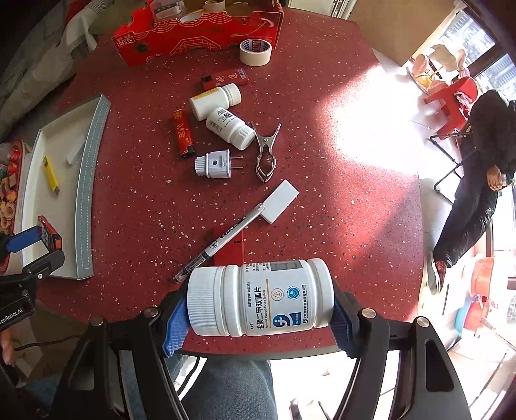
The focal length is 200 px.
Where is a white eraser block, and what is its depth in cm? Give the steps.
Pixel: (285, 193)
Edge pixels: (263, 217), (292, 185)
Apparent size = √((292 - 263)² + (217 - 185)²) = 43 px
True size ≈ 5.2 cm
Distance from the camera = focal length × true size / apparent size = 200 × 5.2 / 43 = 24.2 cm
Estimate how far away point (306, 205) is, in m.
0.24
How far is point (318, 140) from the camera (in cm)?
25.4
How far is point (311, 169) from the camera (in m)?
0.25
